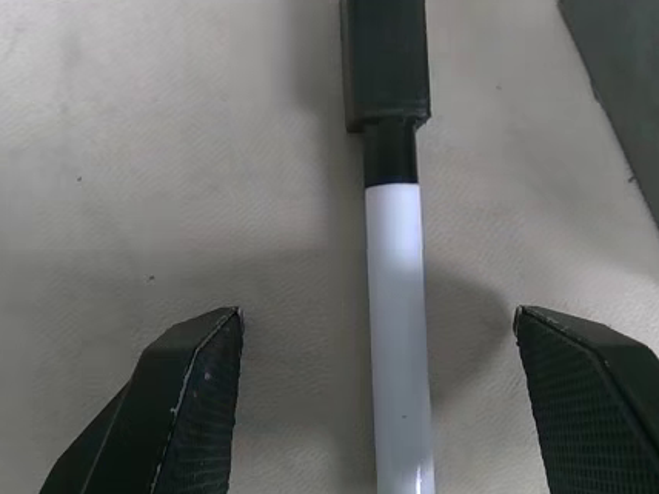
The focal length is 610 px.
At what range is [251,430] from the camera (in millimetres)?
101

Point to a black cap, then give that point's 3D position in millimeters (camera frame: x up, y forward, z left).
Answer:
(387, 51), at (30, 95, -9)

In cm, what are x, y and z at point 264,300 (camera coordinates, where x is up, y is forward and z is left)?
(-0.9, 10.3, 1.1)

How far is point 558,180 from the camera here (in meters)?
0.11

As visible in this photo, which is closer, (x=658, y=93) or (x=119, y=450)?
(x=119, y=450)

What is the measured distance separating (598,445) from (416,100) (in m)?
0.06

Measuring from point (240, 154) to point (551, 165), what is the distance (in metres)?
0.06

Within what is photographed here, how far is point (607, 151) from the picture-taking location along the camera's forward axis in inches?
4.31

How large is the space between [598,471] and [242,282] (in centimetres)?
6.0

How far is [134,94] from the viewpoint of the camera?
0.10 meters

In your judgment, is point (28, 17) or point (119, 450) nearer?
point (119, 450)

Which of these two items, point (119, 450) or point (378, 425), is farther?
point (378, 425)

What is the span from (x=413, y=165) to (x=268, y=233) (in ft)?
0.09

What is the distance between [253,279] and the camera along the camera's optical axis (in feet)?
0.34

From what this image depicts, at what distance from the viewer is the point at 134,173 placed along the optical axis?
103mm

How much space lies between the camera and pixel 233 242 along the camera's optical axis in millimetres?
103

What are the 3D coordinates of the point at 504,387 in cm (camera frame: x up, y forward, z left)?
(-2.5, 10.5, -3.0)

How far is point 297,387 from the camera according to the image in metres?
0.10
